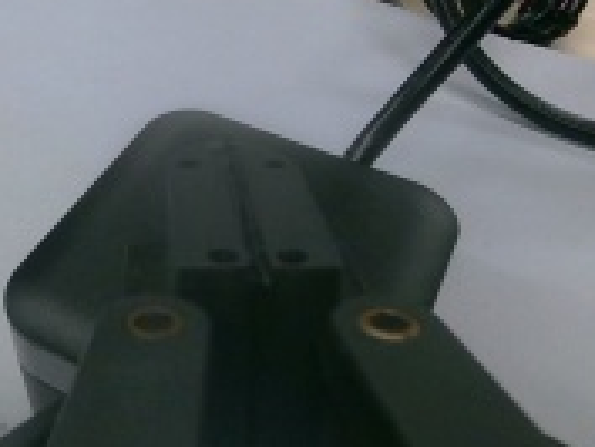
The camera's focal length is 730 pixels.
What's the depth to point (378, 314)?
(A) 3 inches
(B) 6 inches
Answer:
A
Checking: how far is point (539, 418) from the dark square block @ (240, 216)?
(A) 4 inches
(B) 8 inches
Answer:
A
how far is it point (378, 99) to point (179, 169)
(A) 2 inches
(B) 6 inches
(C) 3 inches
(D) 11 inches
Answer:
B
